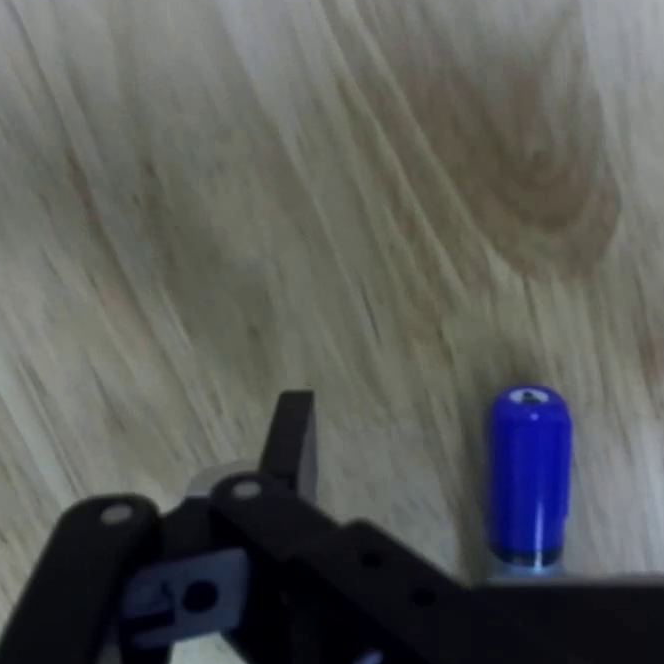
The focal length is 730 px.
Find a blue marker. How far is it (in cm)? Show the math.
Pixel: (528, 411)
Endpoints: (489, 481), (569, 482)
Apparent size = √((569 - 489)² + (482 - 481)²) = 80 px
True size ≈ 1.8 cm
Distance from the camera = focal length · true size / apparent size = 730 · 1.8 / 80 = 16.4 cm
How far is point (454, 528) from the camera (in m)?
0.185
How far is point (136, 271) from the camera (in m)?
0.162
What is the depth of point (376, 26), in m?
0.149
